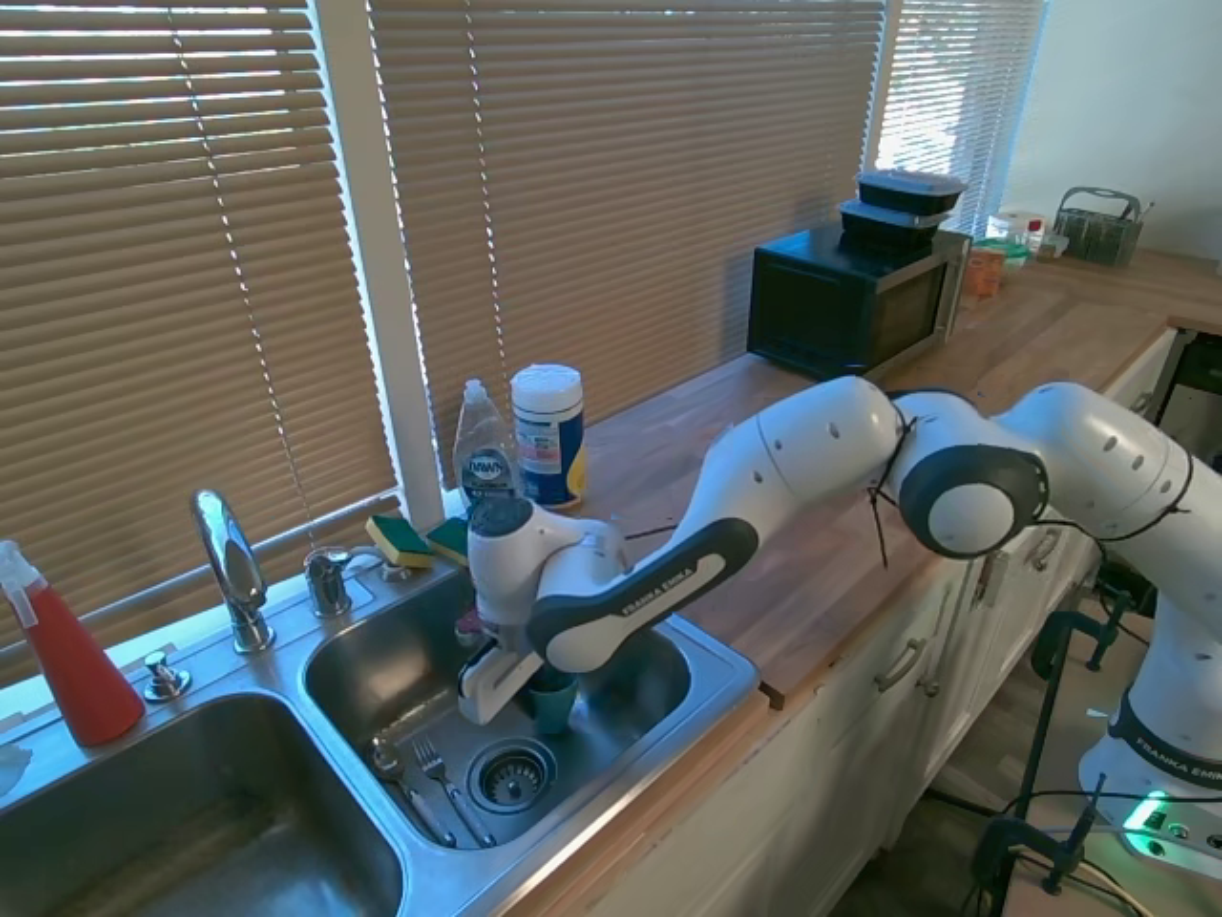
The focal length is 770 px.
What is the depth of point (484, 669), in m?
0.882
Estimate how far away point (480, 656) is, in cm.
88.0
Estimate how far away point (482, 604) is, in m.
0.880
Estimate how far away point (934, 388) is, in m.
0.770
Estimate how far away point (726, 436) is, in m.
0.765
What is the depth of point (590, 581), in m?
0.787
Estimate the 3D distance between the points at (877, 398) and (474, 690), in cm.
54.0
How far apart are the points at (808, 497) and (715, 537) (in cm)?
9.6
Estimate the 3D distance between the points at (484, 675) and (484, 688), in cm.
1.7
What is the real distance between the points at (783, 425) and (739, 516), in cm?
9.5
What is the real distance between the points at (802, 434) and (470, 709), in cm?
50.0
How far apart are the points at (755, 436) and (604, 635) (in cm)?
24.4
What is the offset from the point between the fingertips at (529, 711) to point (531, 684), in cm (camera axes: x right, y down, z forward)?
0.7, -4.9, -4.4
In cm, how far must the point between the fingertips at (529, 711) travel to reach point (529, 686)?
6.7
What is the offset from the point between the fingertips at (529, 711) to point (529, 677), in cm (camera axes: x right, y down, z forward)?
0.6, -6.2, -5.5
